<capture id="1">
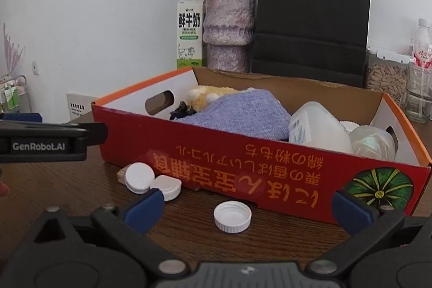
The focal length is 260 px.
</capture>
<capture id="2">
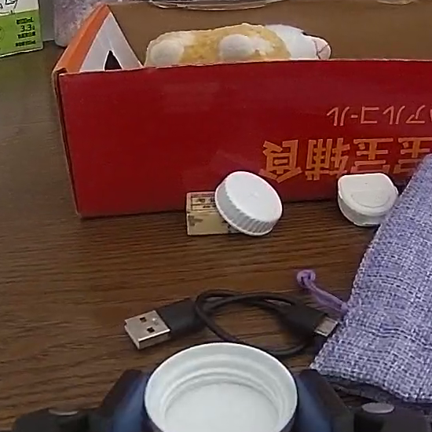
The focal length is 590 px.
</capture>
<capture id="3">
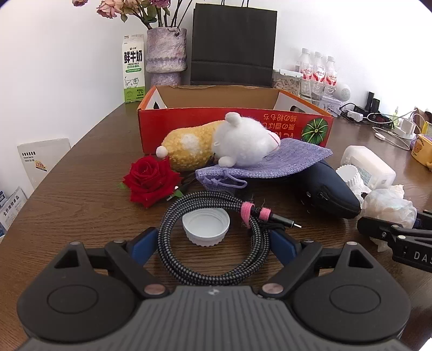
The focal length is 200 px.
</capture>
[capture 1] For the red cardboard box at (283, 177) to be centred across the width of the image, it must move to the left.
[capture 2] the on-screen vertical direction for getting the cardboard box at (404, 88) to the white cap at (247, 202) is down
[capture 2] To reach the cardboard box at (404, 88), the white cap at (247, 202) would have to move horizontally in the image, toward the right.
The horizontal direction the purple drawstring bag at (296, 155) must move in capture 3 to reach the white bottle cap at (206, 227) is left.
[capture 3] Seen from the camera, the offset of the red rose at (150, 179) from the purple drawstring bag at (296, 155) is 15.2 cm left, 2.6 cm down and 1.0 cm back.
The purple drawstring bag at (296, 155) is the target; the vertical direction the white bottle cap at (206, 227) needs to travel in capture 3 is up.
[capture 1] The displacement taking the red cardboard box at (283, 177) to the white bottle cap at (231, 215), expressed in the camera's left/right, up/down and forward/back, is 4.1 cm left, 3.2 cm down and 0.4 cm forward.
